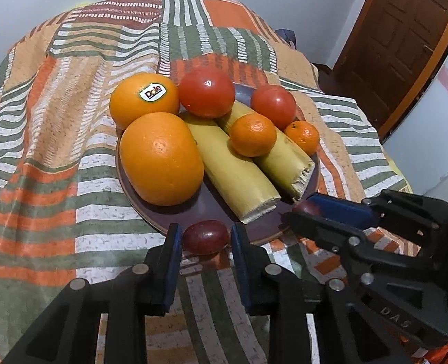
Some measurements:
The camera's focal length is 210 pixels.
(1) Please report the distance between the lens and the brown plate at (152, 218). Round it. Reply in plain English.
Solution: It's about 15 cm away.
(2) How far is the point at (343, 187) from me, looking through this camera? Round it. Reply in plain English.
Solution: I'd say 21 cm.
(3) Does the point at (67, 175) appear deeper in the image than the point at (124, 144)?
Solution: Yes.
